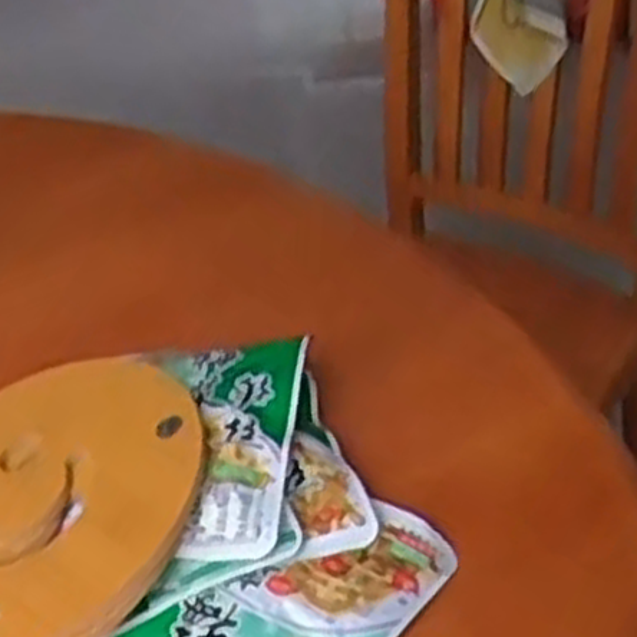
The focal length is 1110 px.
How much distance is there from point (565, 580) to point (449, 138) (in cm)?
86.2

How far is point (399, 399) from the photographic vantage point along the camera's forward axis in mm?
546

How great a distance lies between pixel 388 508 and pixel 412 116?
2.827 feet

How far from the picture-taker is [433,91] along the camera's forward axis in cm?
123.6

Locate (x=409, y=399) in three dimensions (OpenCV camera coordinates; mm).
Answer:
(45, 40, 543)

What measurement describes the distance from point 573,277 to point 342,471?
0.809 m

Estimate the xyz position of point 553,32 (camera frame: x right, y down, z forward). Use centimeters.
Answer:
(23.9, -29.1, 115.4)

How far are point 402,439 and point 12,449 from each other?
18.1 centimetres

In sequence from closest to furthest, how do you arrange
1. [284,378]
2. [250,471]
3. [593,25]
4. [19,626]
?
[19,626]
[250,471]
[284,378]
[593,25]

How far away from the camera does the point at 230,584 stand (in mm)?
432

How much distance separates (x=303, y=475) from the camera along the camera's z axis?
0.477m

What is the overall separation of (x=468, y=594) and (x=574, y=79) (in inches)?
30.60

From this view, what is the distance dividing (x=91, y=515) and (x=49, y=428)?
72 mm

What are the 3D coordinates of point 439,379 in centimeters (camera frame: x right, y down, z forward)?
(5.9, 3.0, 54.1)

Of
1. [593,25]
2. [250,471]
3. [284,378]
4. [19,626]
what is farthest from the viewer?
[593,25]

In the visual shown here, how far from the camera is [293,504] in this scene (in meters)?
0.468

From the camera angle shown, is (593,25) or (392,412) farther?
(593,25)

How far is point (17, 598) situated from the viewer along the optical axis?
0.418m

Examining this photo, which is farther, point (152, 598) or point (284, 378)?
point (284, 378)

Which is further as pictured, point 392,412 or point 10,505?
point 392,412

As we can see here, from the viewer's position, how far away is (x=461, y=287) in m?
0.594

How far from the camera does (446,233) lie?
1.275m

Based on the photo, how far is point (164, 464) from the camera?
445 mm
